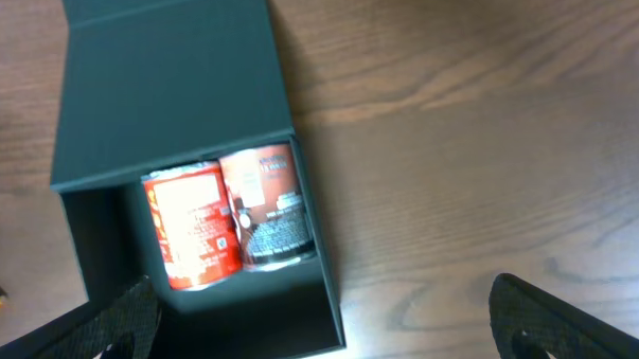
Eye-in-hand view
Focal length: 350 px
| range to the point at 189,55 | 30.6 cm |
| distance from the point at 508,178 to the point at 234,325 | 32.2 cm |
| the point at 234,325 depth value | 35.7 cm |
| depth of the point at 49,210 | 35.2 cm |
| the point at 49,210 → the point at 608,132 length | 58.4 cm |
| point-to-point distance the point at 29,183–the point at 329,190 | 31.0 cm |
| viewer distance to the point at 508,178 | 35.4 cm |
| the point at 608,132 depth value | 35.2 cm |
